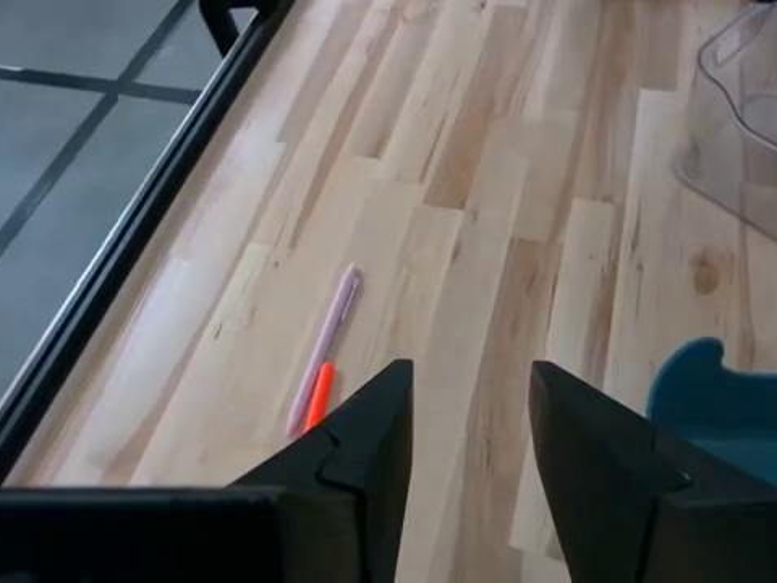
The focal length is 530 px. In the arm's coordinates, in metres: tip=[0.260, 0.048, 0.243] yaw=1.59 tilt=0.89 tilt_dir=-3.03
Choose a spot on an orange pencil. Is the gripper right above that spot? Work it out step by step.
Orange pencil: at (322, 386)
Going straight down, the gripper lands at: (498, 533)
Offset right in the picture ≈ -0.120 m
Offset up in the picture ≈ 0.098 m
Picture right, in the arm's axes = (cos(yaw), sin(yaw)) = (cos(1.59), sin(1.59)) = (-0.019, 1.000)
Picture up, in the arm's axes = (-sin(yaw), cos(yaw)) = (-1.000, -0.019)
Move = offset right × picture right + offset up × picture up = -0.120 × (-0.019, 1.000) + 0.098 × (-1.000, -0.019) = (-0.096, -0.122) m
New position = tip + move = (0.260, 0.048) + (-0.096, -0.122) = (0.164, -0.074) m
Length of the move = √((-0.096)² + (-0.122)²) = 0.155 m
Lined up (within 0.02 m)? 0.155 ≥ 0.02, so no
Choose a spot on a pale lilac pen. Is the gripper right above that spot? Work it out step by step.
Pale lilac pen: at (352, 276)
Going straight down, the gripper lands at: (498, 533)
Offset right in the picture ≈ -0.107 m
Offset up in the picture ≈ 0.194 m
Picture right, in the arm's axes = (cos(yaw), sin(yaw)) = (cos(1.59), sin(1.59)) = (-0.019, 1.000)
Picture up, in the arm's axes = (-sin(yaw), cos(yaw)) = (-1.000, -0.019)
Move = offset right × picture right + offset up × picture up = -0.107 × (-0.019, 1.000) + 0.194 × (-1.000, -0.019) = (-0.192, -0.111) m
New position = tip + move = (0.260, 0.048) + (-0.192, -0.111) = (0.068, -0.063) m
Length of the move = √((-0.192)² + (-0.111)²) = 0.222 m
Lined up (within 0.02 m)? 0.222 ≥ 0.02, so no
